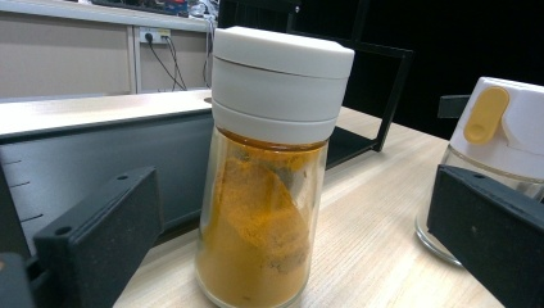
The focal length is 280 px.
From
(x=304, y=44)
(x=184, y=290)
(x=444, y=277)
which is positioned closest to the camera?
(x=304, y=44)

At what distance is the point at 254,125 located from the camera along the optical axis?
0.115m

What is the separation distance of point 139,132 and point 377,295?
0.310 metres

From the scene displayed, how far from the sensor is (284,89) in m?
0.107

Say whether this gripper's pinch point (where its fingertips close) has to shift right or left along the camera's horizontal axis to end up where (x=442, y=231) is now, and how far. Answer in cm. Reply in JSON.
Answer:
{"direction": "right", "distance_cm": 4.3}

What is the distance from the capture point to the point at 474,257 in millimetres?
74

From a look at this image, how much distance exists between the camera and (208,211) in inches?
5.82

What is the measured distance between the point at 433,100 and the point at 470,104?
1.000 m

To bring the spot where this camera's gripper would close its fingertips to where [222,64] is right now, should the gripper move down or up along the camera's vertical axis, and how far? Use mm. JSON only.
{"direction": "up", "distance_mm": 44}

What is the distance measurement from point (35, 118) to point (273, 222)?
395mm

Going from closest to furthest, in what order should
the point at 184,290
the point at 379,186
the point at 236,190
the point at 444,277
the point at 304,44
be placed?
the point at 304,44, the point at 236,190, the point at 184,290, the point at 444,277, the point at 379,186

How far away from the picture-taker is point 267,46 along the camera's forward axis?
4.03 inches

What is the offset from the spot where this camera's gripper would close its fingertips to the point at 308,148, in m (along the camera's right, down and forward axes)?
(0.007, -0.010, 0.010)

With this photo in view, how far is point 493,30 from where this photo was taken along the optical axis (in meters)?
0.897

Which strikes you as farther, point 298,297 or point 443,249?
point 443,249

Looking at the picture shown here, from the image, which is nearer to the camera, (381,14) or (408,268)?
(408,268)

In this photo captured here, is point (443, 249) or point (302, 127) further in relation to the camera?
point (443, 249)

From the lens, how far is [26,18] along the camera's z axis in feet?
3.789

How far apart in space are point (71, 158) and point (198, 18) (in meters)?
1.806

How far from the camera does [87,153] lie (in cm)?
28.0

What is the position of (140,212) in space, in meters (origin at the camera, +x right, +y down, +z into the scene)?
(-0.038, 0.017, 0.080)

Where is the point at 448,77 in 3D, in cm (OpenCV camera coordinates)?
(64.2, -27.9, 100.6)

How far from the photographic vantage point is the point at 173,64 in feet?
5.502

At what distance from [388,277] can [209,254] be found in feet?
0.424

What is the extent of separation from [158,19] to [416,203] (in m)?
1.631

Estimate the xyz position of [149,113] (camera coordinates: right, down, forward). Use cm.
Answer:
(-19.2, -6.4, 43.5)

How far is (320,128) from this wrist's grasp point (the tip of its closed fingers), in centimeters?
2.2
